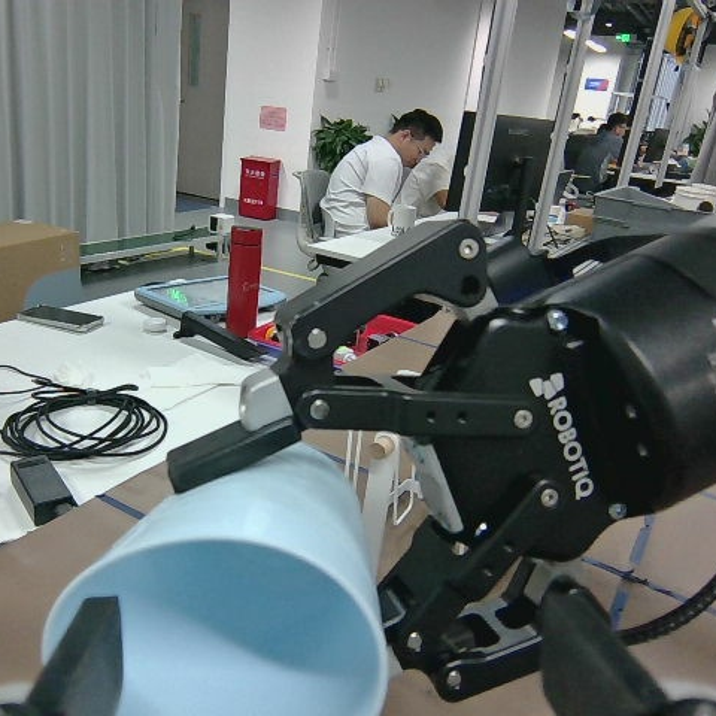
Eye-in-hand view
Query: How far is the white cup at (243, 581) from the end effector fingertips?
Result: Approx. 3.8 cm.
